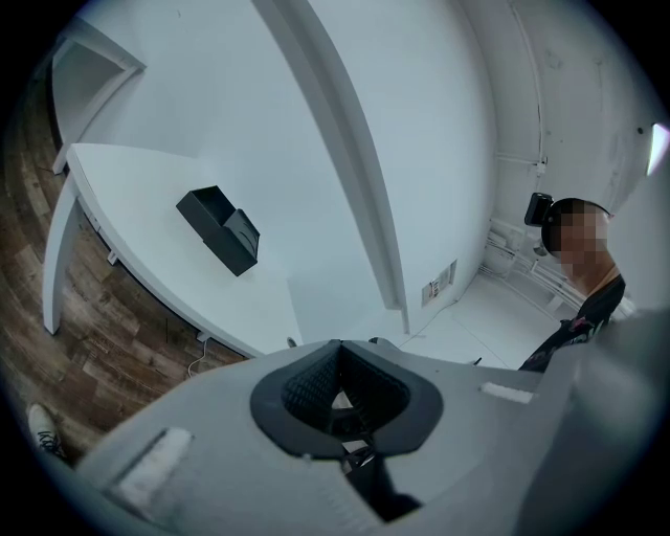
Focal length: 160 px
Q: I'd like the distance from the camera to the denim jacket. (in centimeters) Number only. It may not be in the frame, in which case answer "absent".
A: absent
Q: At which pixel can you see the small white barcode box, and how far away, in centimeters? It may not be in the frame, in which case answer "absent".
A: absent
Q: What's the z-distance of the box from the camera (centimeters)? Number only. It may not be in the frame, in which case answer "absent".
A: 34.5
